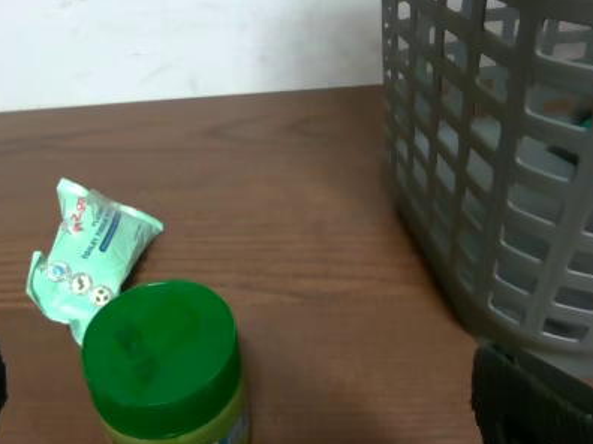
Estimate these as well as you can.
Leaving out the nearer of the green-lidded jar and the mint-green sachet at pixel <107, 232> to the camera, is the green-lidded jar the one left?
no
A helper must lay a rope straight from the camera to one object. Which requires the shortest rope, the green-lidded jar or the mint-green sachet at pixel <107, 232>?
the green-lidded jar
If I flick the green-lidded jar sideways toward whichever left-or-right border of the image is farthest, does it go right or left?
right
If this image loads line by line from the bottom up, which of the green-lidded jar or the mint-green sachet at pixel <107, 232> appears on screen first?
the green-lidded jar
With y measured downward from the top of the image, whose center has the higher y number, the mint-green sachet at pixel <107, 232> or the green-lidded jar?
the green-lidded jar
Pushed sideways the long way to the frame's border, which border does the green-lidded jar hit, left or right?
right
